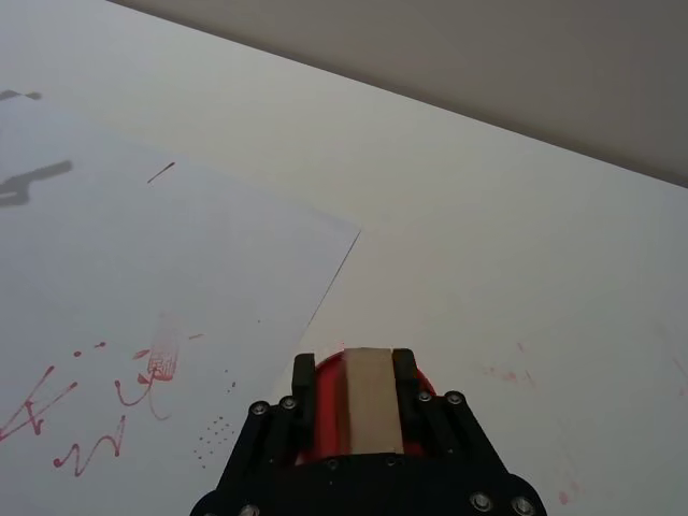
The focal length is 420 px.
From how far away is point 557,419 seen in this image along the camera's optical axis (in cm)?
18.9

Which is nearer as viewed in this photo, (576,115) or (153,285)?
(153,285)

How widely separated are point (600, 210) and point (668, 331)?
8.3 cm

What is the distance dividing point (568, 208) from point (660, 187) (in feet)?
0.223

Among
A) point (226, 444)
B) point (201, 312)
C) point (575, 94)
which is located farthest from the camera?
point (575, 94)

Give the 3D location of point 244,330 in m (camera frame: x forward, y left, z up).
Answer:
(0.207, 0.048, -0.035)

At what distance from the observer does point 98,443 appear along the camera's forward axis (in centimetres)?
17.2

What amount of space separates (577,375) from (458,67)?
0.218 m

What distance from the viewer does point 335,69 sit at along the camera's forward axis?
349 mm

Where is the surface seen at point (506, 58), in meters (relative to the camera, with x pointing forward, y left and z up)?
(0.280, -0.109, 0.133)

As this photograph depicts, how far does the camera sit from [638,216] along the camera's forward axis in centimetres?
26.3

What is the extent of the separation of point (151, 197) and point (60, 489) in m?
0.157

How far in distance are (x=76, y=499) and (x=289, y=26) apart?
33.6cm

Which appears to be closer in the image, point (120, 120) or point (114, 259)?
point (114, 259)

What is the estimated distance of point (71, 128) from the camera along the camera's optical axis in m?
0.288

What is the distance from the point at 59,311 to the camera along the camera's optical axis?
0.207 metres

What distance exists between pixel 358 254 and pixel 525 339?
9.9 centimetres

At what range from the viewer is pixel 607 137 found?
28.9cm

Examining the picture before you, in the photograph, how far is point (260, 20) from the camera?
1.136 ft

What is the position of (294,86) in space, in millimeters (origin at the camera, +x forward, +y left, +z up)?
(326, 38, 133)

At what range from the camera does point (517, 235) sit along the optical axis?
10.07 inches

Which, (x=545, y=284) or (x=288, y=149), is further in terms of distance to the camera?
(x=288, y=149)

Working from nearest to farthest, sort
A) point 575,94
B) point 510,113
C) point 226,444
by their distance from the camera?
point 226,444 → point 575,94 → point 510,113
